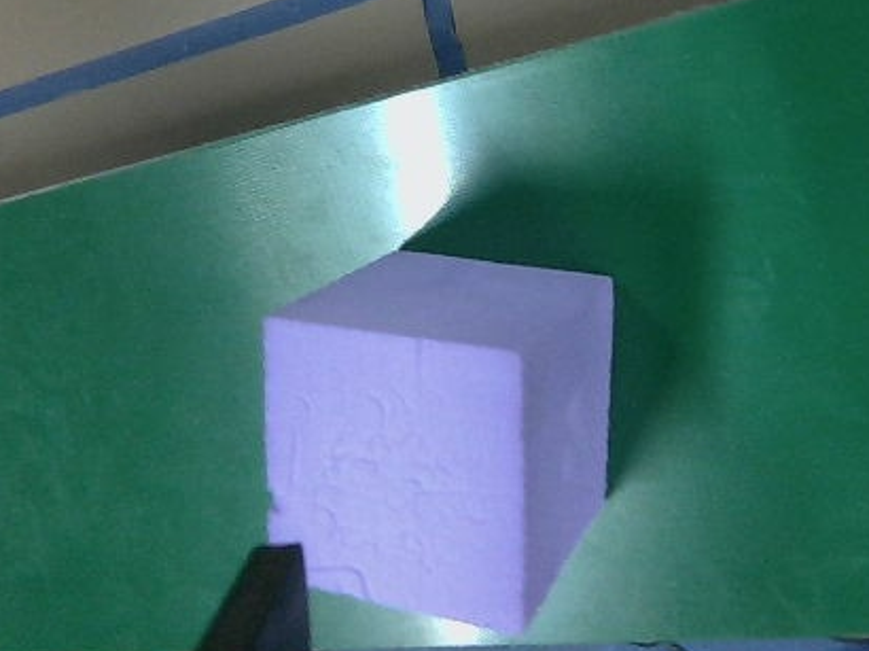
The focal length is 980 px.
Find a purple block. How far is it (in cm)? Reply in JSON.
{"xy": [435, 384], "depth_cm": 19.3}
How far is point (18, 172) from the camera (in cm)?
38.9
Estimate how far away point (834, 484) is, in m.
0.228
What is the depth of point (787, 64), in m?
0.216
